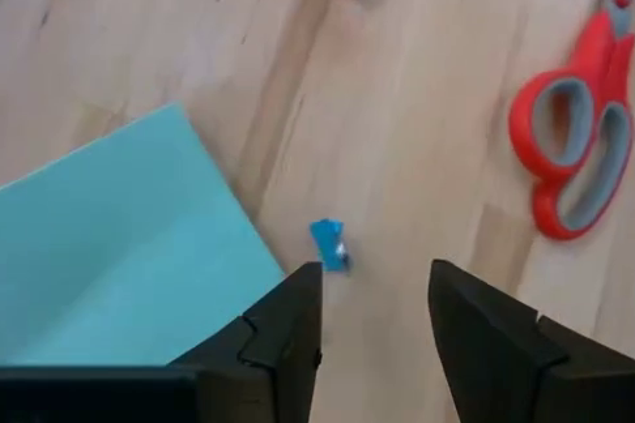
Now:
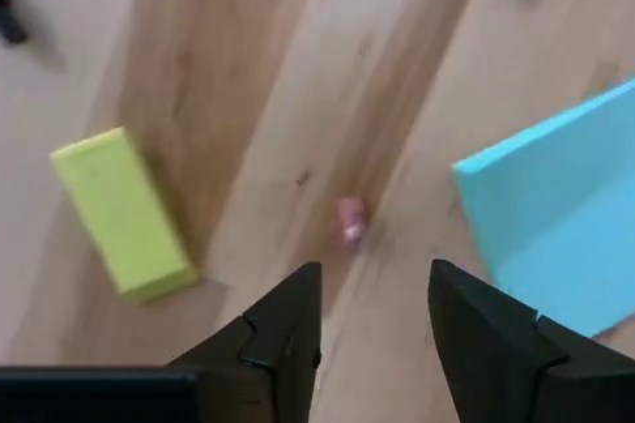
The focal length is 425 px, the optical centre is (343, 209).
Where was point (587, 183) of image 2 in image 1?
[87, 262]
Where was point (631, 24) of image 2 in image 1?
[127, 59]
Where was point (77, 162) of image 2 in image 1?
out of view
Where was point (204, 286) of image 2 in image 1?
out of view
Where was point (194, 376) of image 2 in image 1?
on the gripper
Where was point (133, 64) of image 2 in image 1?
out of view
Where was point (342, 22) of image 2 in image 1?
out of view
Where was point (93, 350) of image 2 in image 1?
out of view
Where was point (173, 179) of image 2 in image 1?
out of view
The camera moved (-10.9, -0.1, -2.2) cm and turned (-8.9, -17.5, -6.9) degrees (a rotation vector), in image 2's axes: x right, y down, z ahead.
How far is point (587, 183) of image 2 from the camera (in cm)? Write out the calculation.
Same point in image 1: (87, 262)
Lens distortion: small
With the camera's turn undone = (87, 262) rotated by (8.9, 17.5, 6.9) degrees = (241, 173)
Shift in x = 241 − 587 = -346 px
Pixels from centre = 241 − 343 = -102 px
Depth = (focal length × move right − pixels from centre × move ahead) ÷ shift = (425 × (-10.9) − (-102) × (-2.2)) ÷ (-346) = (-4632.5 − 224.4) ÷ (-346) = -4856.9 ÷ (-346) = 14.0 cm
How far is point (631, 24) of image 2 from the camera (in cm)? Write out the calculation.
Same point in image 1: (127, 59)
Lens distortion: small
With the camera's turn undone = (127, 59) rotated by (8.9, 17.5, 6.9) degrees = (285, -19)
Shift in x = 285 − 631 = -346 px
Pixels from centre = 285 − 343 = -58 px
Depth = (focal length × move right − pixels from centre × move ahead) ÷ shift = (425 × (-10.9) − (-58) × (-2.2)) ÷ (-346) = (-4632.5 − 127.6) ÷ (-346) = -4760.1 ÷ (-346) = 13.8 cm
